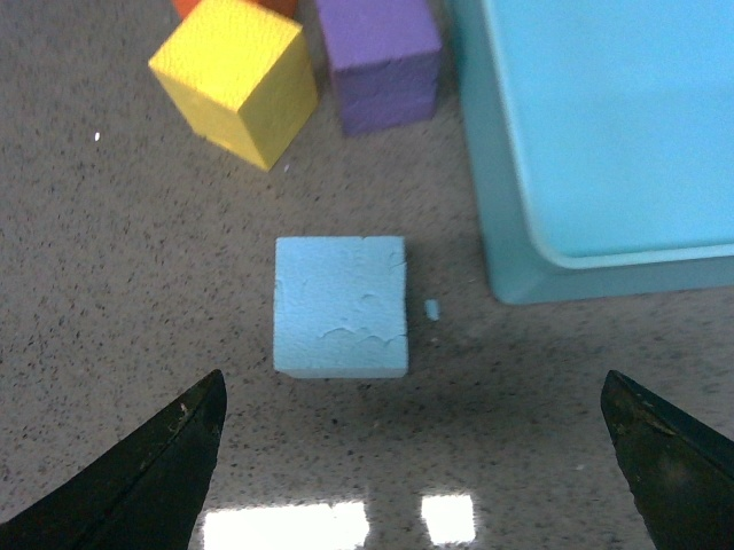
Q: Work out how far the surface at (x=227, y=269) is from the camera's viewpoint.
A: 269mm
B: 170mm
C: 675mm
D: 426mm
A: A
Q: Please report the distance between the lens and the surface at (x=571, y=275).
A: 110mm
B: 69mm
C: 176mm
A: C
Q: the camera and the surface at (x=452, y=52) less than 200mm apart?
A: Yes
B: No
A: B
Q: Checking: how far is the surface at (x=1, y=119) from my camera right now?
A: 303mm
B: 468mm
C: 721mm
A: A
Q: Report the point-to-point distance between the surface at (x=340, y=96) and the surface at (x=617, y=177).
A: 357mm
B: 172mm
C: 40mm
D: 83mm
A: B
